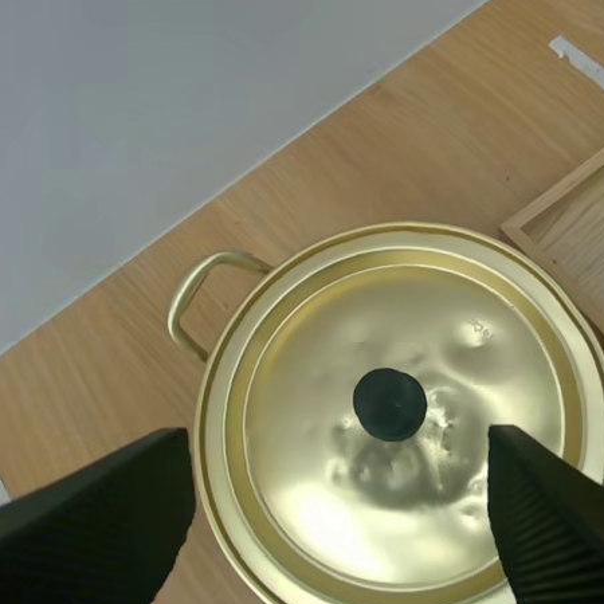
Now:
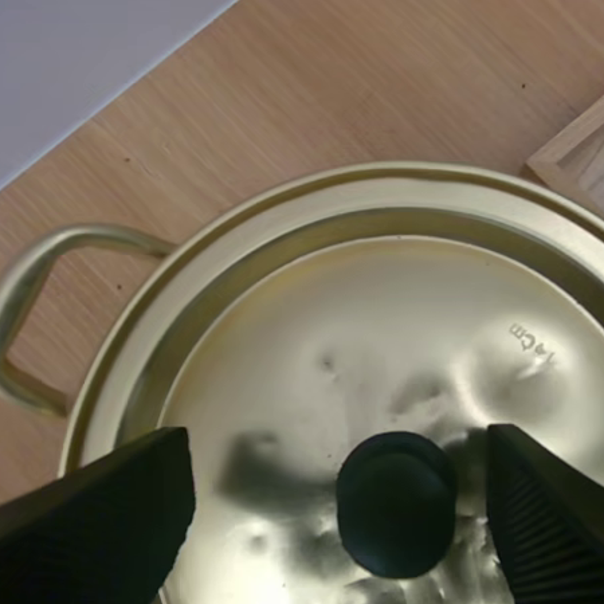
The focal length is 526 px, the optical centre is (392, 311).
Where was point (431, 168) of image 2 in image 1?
[424, 226]
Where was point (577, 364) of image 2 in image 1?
[507, 341]
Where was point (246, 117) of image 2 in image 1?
[318, 196]
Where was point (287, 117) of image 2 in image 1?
[345, 197]
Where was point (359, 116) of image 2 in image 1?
[393, 196]
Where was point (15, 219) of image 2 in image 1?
[163, 260]
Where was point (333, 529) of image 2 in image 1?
[353, 423]
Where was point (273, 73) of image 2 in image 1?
[337, 168]
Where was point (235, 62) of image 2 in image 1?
[313, 161]
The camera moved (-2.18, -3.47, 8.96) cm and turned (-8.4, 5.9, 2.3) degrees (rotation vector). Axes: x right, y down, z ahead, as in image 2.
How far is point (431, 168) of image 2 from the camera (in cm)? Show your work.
Match in image 1: (424, 226)
Lens distortion: small
Corrected for the turn = (424, 226) rotated by (8.4, -5.9, -2.3) degrees = (365, 144)
Parallax in x = 365 − 431 = -66 px
Pixels from centre = 365 − 392 = -27 px
Depth = (focal length × move right − pixels from centre × move ahead) ÷ parallax = (526 × (-2.18) − (-27) × 8.96) ÷ (-66) = (-1146.68 − (-241.92)) ÷ (-66) = -904.76 ÷ (-66) = 13.7 cm
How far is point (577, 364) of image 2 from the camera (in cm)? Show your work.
Match in image 1: (507, 341)
Lens distortion: small
Corrected for the turn = (507, 341) rotated by (8.4, -5.9, -2.3) degrees = (451, 260)
Parallax in x = 451 − 577 = -126 px
Pixels from centre = 451 − 392 = 59 px
Depth = (focal length × move right − pixels from centre × move ahead) ÷ parallax = (526 × (-2.18) − 59 × 8.96) ÷ (-126) = (-1146.68 − 528.64) ÷ (-126) = -1675.32 ÷ (-126) = 13.3 cm
